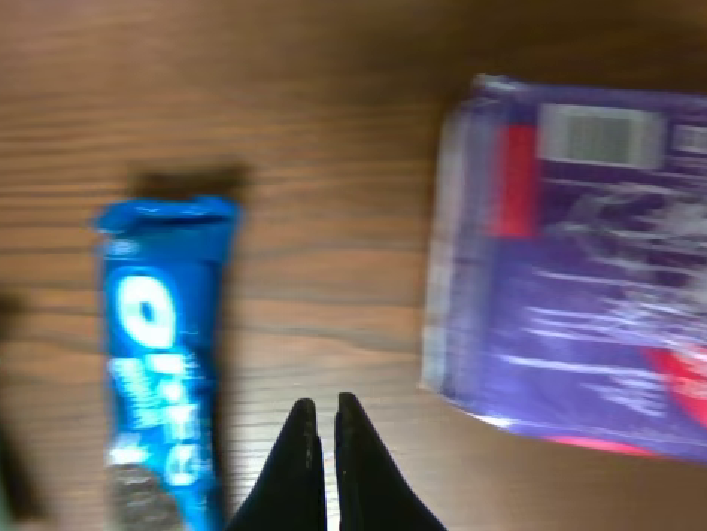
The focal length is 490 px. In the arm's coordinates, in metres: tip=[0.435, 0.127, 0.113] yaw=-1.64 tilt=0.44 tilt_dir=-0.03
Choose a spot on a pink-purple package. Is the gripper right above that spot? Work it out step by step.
Pink-purple package: at (610, 330)
Going straight down, the gripper lands at: (320, 340)
Offset right in the image ~ 0.094 m
Offset up in the image ~ 0.014 m
Image right, in the arm's axes = (cos(yaw), sin(yaw)) = (cos(-1.64), sin(-1.64)) = (-0.069, -0.998)
Image up, in the arm's axes = (-sin(yaw), cos(yaw)) = (0.998, -0.069)
Move = offset right * image right + offset up * image up = 0.094 * (-0.069, -0.998) + 0.014 * (0.998, -0.069) = (0.007, -0.095) m
Goal = tip + move = (0.435, 0.127) + (0.007, -0.095) = (0.442, 0.032) m
Length of the move = sqrt(0.007**2 + (-0.095)**2) = 0.095 m
Lined up (within 0.02 m)? 0.095 >= 0.02, so no
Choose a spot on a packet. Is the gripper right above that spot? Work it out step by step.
Packet: at (166, 246)
Going straight down, the gripper lands at: (320, 340)
Offset right in the image ~ -0.060 m
Offset up in the image ~ 0.042 m
Image right, in the arm's axes = (cos(yaw), sin(yaw)) = (cos(-1.64), sin(-1.64)) = (-0.069, -0.998)
Image up, in the arm's axes = (-sin(yaw), cos(yaw)) = (0.998, -0.069)
Move = offset right * image right + offset up * image up = -0.060 * (-0.069, -0.998) + 0.042 * (0.998, -0.069) = (0.046, 0.057) m
Goal = tip + move = (0.435, 0.127) + (0.046, 0.057) = (0.481, 0.184) m
Length of the move = sqrt(0.046**2 + 0.057**2) = 0.073 m
Lined up (within 0.02 m)? 0.073 >= 0.02, so no
